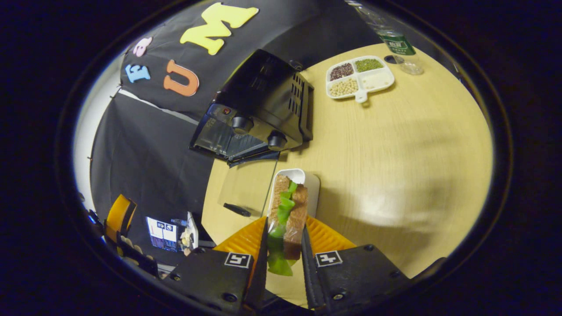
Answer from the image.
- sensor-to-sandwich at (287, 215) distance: 11.3 cm
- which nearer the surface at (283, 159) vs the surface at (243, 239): the surface at (243, 239)
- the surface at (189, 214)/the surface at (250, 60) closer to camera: the surface at (250, 60)
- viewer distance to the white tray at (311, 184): 20.5 cm
